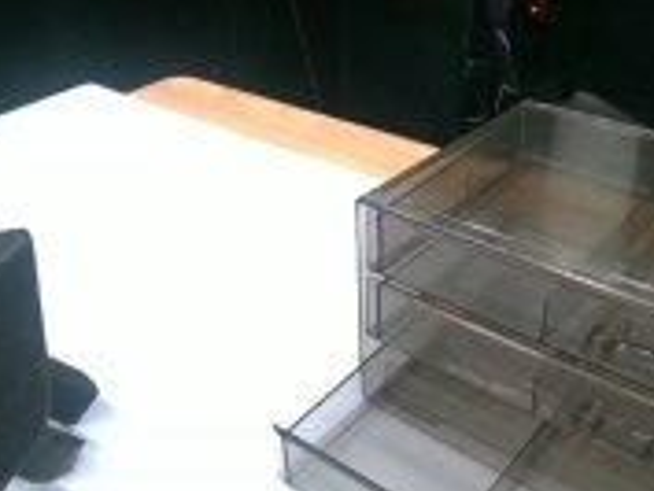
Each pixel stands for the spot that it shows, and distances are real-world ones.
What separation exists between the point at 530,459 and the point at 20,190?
0.394 meters

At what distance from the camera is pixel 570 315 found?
0.889 feet

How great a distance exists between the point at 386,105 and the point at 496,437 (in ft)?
5.571

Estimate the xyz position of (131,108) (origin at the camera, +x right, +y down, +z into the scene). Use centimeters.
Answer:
(-16.6, -11.7, 68.2)

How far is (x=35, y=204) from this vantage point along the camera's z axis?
1.756ft

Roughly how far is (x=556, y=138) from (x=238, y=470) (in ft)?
0.687

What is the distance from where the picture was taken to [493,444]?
1.059 feet

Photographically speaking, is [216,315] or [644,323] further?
[216,315]

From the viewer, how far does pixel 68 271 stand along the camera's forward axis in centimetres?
46.4

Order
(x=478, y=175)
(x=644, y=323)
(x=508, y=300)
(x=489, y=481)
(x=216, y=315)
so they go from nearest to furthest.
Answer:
1. (x=644, y=323)
2. (x=508, y=300)
3. (x=489, y=481)
4. (x=478, y=175)
5. (x=216, y=315)

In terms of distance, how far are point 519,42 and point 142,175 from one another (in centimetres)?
167.4

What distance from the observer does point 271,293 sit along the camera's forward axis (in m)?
0.438

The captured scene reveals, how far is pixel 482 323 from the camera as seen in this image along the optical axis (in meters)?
0.296

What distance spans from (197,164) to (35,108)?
19.6cm

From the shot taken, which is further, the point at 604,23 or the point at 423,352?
the point at 604,23

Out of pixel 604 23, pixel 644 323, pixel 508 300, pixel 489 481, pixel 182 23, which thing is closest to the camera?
pixel 644 323

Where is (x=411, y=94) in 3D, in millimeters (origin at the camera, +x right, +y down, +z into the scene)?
(204, -364, 1909)

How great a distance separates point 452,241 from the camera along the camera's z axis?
0.953ft

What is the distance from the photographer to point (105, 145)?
616mm

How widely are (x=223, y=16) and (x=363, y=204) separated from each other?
117.5cm

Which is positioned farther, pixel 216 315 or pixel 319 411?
pixel 216 315

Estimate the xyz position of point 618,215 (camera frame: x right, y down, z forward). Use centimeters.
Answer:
(13.3, -1.4, 36.3)

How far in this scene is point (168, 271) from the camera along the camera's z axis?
46.1 centimetres
